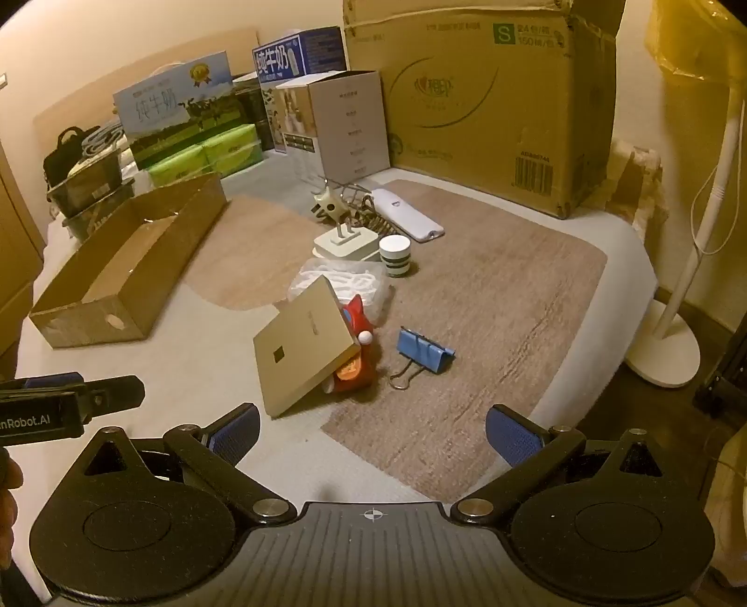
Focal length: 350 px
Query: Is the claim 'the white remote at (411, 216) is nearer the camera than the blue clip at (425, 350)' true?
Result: no
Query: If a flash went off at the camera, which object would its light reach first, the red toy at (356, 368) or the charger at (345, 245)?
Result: the red toy
